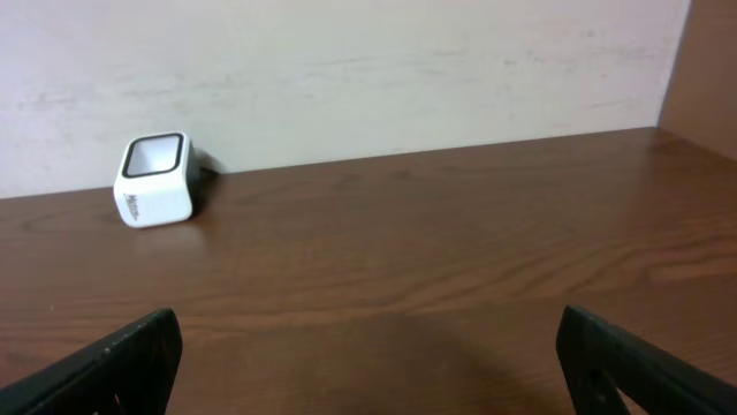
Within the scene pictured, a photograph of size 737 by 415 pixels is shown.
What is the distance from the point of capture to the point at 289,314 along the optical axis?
0.33 m

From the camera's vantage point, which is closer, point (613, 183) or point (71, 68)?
point (613, 183)

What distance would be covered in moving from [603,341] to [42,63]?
0.69m

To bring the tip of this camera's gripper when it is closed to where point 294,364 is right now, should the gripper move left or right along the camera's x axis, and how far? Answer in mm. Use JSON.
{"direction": "left", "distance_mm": 53}

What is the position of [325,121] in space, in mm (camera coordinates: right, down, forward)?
(-60, -128, 567)

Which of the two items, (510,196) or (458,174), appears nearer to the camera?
(510,196)

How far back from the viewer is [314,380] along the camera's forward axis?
0.872 feet

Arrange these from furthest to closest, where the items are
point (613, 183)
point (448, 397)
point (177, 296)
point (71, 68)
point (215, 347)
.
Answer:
point (71, 68) → point (613, 183) → point (177, 296) → point (215, 347) → point (448, 397)

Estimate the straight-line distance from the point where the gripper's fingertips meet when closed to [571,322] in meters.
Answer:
0.05

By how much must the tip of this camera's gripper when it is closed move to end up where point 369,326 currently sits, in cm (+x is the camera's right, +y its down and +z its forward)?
(0.3, 6.3, 20.8)

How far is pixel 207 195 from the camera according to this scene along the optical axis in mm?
540

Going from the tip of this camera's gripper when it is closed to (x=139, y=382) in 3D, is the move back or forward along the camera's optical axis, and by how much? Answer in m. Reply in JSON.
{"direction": "back", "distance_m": 0.020}

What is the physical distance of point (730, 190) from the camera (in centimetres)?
41.4

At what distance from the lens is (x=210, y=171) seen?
597 millimetres

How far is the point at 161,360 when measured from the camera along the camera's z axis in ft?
0.27

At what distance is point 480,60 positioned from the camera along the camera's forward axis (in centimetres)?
53.5

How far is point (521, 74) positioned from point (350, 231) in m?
0.35

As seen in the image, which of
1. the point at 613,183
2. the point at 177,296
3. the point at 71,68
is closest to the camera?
the point at 177,296

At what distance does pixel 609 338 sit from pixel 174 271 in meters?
0.41

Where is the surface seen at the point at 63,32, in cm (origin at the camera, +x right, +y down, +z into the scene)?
(-39.8, -22.9, 48.9)

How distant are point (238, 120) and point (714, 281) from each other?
22.53 inches

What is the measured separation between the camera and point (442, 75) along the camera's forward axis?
21.37 inches

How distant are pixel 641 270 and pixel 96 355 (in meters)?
0.39

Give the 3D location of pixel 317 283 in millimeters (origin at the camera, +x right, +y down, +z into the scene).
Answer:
(-46, 73, 355)

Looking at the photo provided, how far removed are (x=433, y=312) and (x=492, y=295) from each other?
0.177 feet

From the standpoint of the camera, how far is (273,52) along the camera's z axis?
515 mm

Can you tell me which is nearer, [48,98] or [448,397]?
[448,397]
